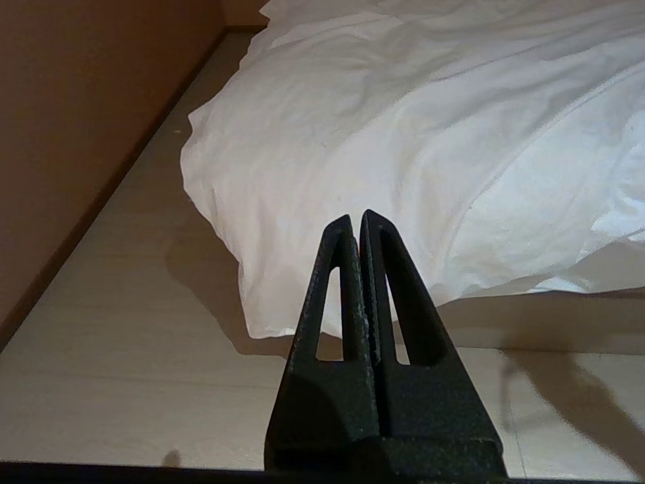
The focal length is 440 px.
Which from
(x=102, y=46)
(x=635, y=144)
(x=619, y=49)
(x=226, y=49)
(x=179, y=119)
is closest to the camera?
(x=635, y=144)

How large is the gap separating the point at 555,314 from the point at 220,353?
2.446 ft

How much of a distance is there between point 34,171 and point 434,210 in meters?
1.093

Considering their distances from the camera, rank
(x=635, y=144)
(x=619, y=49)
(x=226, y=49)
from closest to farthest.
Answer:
(x=635, y=144) < (x=619, y=49) < (x=226, y=49)

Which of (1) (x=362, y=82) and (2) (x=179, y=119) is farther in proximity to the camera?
(2) (x=179, y=119)

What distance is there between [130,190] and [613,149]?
1395 mm

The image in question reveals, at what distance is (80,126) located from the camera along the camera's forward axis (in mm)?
1344

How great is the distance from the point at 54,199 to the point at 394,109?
107.0 centimetres

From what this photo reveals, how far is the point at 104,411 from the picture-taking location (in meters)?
0.943

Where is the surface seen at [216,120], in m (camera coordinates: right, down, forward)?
(-0.173, -0.197, 0.713)

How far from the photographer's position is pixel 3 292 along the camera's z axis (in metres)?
1.079

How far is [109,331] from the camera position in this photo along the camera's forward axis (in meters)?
1.089

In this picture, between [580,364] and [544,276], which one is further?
[580,364]

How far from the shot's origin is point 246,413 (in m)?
0.930

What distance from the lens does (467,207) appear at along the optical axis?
59.1 centimetres

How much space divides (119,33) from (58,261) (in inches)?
32.84

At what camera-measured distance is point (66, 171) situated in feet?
4.230

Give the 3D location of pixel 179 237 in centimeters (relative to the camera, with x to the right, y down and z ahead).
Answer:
(-43.3, -1.3, 132.3)

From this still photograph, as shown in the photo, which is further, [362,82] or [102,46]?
[102,46]

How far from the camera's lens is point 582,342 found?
97.9cm

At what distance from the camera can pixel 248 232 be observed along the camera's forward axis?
700 millimetres

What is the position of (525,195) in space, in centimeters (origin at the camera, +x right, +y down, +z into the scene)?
(26.7, -6.0, 57.8)

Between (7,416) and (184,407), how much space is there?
39.3cm
